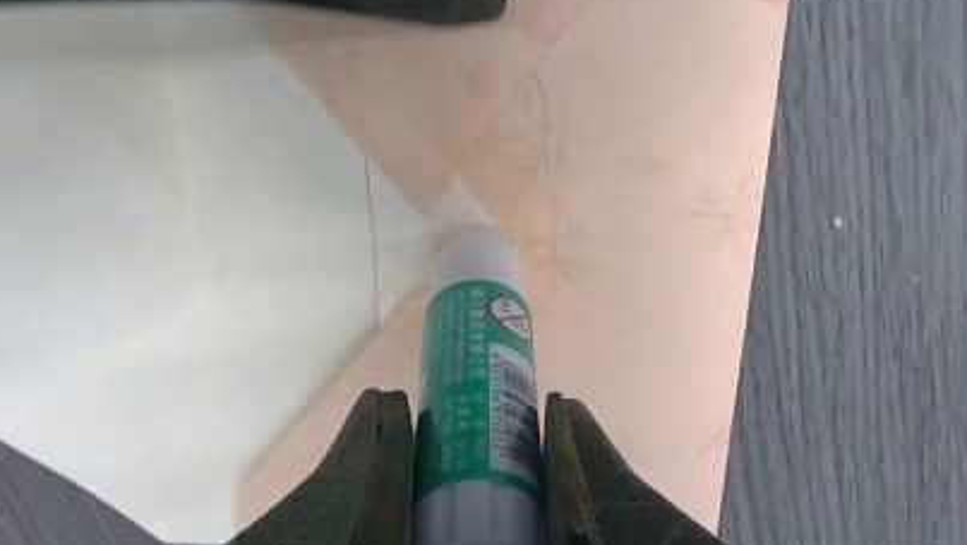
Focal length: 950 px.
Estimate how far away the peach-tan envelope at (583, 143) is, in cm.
17.3
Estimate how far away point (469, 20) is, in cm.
15.4
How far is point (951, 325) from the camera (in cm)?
17.7
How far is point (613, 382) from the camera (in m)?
0.193
